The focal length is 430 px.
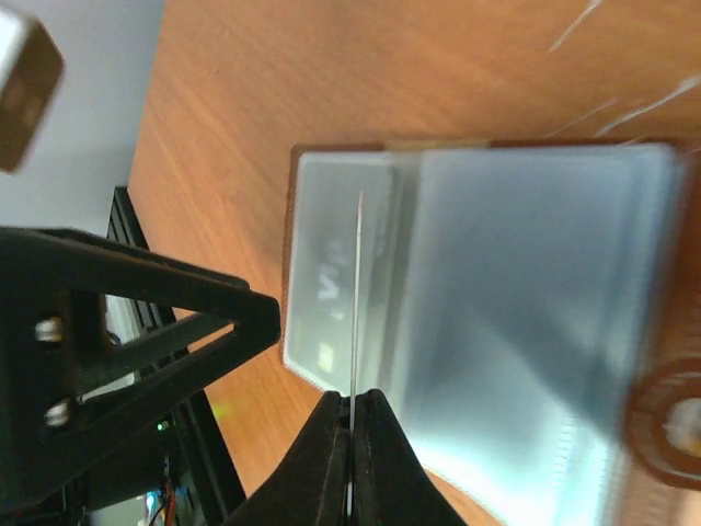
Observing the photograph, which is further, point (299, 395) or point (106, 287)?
point (299, 395)

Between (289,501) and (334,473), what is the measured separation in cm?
1.1

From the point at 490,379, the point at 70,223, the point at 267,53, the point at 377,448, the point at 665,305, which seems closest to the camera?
the point at 377,448

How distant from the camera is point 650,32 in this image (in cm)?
9.5

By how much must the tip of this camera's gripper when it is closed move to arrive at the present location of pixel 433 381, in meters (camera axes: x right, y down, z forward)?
(0.024, 0.005, 0.037)

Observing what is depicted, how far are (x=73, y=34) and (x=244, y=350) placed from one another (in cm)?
41.6

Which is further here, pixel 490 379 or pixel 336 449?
pixel 490 379

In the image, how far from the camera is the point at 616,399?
9.4 centimetres

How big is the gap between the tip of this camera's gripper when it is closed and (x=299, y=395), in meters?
0.114

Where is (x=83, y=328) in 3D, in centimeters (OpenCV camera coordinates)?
(-9.2, 2.3, 14.7)

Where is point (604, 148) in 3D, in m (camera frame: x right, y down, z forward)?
(0.058, -0.026, 0.097)

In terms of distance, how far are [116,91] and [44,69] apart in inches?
14.13

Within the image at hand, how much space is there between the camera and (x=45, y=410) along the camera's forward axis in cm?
10.2

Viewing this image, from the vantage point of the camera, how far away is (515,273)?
0.110 metres

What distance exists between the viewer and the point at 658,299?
91 mm

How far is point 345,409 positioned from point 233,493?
237mm

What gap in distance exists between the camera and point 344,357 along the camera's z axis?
162mm

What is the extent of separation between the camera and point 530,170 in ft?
0.351

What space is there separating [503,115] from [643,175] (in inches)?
1.77

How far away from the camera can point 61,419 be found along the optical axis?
0.343 ft

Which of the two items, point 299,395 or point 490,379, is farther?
point 299,395

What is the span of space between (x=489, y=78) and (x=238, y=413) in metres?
0.220

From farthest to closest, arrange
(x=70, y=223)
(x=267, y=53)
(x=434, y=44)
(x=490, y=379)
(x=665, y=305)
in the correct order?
(x=70, y=223) > (x=267, y=53) > (x=434, y=44) > (x=490, y=379) > (x=665, y=305)

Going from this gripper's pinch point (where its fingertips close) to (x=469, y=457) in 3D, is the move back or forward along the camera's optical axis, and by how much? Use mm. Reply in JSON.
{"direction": "forward", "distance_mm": 27}

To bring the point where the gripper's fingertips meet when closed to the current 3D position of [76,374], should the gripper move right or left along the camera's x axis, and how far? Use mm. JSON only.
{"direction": "left", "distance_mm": 74}

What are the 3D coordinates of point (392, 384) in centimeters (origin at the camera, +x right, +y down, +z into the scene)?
(1.5, 4.2, 14.7)

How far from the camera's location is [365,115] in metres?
0.167
